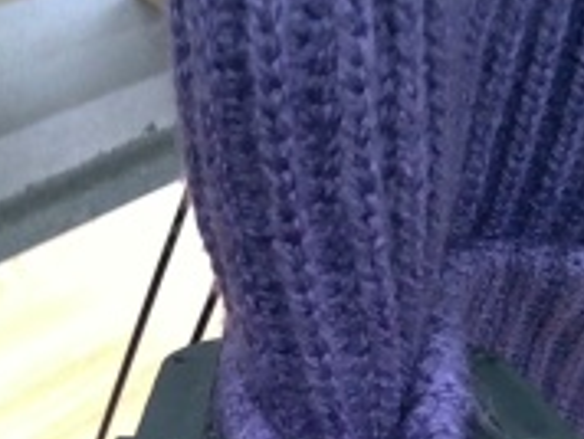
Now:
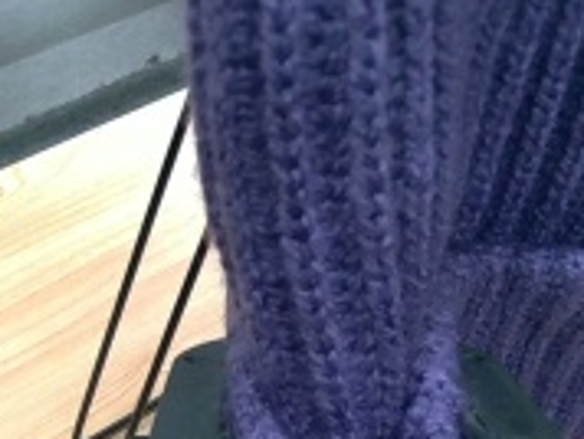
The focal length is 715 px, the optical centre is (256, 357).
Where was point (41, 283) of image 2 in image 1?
[40, 375]
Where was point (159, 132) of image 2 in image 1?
[159, 222]
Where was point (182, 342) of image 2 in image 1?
hidden
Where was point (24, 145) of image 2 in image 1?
[24, 212]
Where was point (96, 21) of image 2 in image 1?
[95, 92]
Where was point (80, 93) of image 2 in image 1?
[79, 161]
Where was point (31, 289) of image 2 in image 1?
[31, 381]
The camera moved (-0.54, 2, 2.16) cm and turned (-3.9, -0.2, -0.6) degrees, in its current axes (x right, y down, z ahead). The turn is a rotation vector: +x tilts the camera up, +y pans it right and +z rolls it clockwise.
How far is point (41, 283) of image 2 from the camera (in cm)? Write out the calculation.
In image 1: (40, 375)
Lens distortion: small
Corrected for the turn = (40, 375) rotated by (3.9, 0.2, 0.6) degrees = (43, 324)
Parallax in y = 324 - 283 = 41 px
Pixels from centre = 324 - 357 = -33 px
Depth = (focal length × move down - pixels from centre × move ahead) / parallax = (715 × 2 - (-33) × 2.16) / 41 = (1430 - (-71.28)) / 41 = 1501.28 / 41 = 36.6 cm
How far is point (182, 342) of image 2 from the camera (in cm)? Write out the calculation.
In image 1: hidden, so can't triangulate
Depth by eye ≈ 33.9 cm
